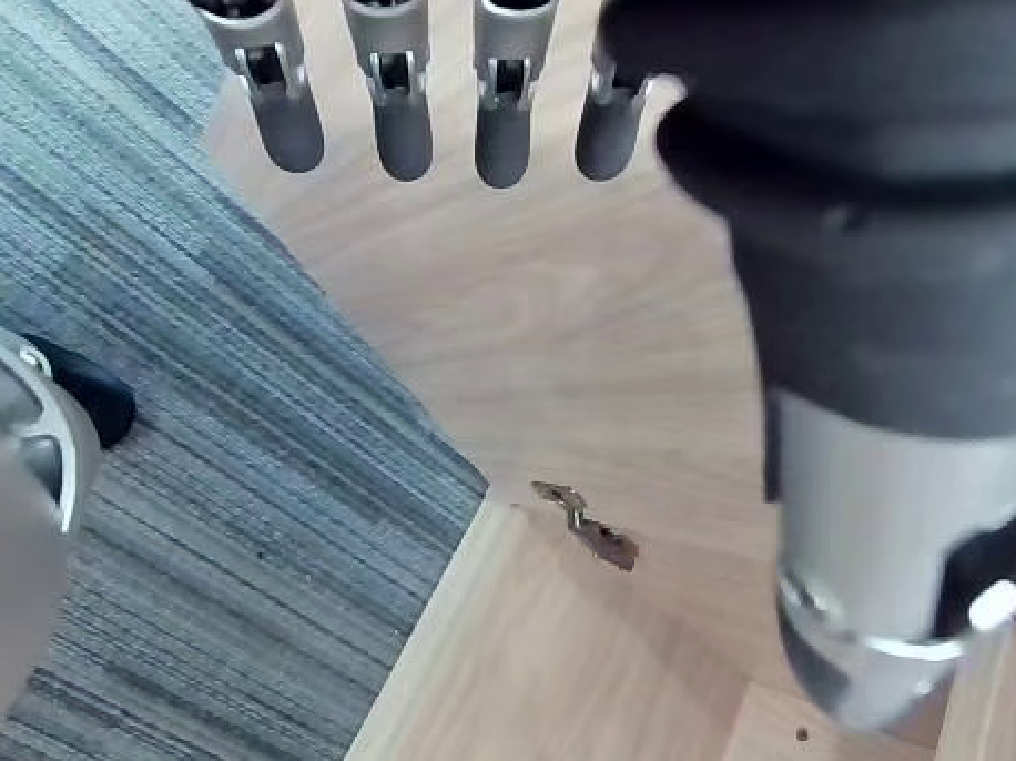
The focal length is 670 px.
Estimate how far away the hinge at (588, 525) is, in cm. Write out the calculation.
Real size ≈ 10.4 cm
Endpoints: (537, 481), (633, 564)
Apparent size = sqrt((633 - 537)^2 + (564 - 481)^2) = 127 px
Depth = focal length * real size / apparent size = 670 * 10.4 / 127 = 54.9 cm
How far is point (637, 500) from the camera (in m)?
0.465
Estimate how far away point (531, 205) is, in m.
0.324
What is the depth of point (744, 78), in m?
0.047
